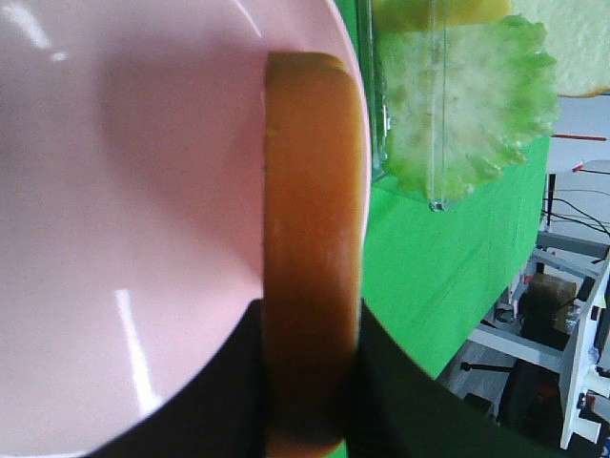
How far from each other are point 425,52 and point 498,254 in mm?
363

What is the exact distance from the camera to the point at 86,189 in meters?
0.149

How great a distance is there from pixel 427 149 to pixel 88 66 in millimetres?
174

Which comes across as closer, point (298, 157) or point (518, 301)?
point (298, 157)

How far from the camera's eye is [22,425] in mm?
144

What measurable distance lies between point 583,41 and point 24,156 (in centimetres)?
30.1

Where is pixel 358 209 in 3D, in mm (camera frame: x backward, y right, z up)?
(-85, 10, 0)

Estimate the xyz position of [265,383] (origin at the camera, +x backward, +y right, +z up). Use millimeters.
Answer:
(-89, -7, -33)

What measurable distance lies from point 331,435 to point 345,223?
1.72 inches

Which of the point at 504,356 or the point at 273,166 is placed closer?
the point at 273,166

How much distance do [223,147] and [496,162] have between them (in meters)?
0.147

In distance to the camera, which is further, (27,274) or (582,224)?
(582,224)

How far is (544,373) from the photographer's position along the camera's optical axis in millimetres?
2180

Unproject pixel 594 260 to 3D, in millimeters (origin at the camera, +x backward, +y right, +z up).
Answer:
(-2691, 1648, -293)

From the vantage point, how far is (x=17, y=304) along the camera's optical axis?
0.139 meters

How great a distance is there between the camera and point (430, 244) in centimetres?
38.4

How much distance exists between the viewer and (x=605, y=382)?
1.771m

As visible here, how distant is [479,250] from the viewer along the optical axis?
483mm

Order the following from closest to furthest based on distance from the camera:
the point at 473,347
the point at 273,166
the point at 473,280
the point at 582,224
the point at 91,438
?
the point at 273,166 → the point at 91,438 → the point at 473,280 → the point at 473,347 → the point at 582,224

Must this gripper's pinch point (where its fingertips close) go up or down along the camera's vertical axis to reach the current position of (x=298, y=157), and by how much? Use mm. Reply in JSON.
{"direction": "up", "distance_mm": 41}

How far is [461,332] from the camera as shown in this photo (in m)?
0.486

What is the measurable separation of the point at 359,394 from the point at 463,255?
1.257 feet

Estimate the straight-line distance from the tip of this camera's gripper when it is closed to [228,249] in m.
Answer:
0.081

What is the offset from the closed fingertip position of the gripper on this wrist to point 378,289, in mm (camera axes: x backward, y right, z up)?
(-209, 53, -25)

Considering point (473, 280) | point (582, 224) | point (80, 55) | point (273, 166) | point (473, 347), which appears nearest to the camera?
point (273, 166)

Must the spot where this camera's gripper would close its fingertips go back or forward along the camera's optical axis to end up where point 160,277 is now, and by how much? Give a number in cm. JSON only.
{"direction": "forward", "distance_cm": 5.6}

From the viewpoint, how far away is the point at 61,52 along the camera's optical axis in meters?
0.134
